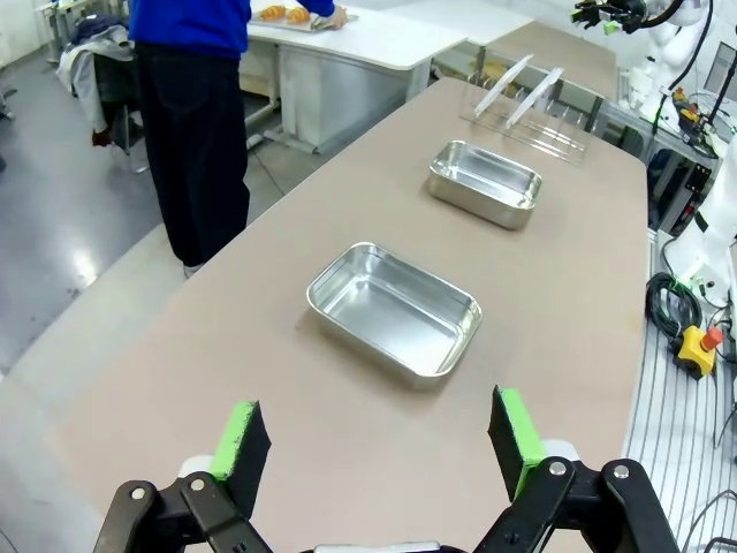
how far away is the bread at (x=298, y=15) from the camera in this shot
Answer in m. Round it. 1.39 meters.
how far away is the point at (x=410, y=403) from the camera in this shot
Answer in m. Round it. 0.45 meters.
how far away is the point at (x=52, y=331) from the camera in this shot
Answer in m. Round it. 1.44 meters.
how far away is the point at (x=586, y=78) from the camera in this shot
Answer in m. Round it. 1.58 meters.
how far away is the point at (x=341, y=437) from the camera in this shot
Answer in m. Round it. 0.42 meters.
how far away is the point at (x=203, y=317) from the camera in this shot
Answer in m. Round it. 0.50 meters.
